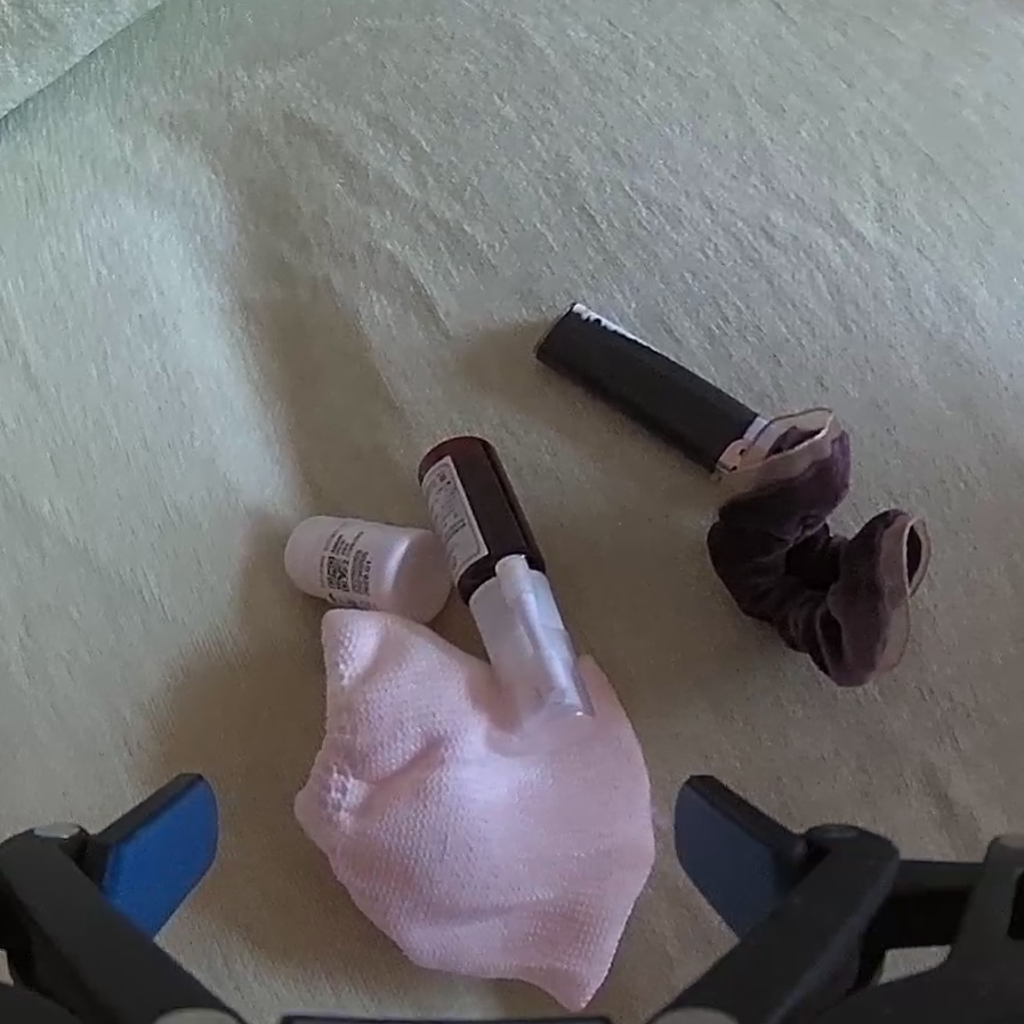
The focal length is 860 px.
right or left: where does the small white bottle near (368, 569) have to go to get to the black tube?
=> Right.
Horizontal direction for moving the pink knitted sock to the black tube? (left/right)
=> Right.
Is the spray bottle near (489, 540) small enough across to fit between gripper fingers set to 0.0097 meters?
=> No.
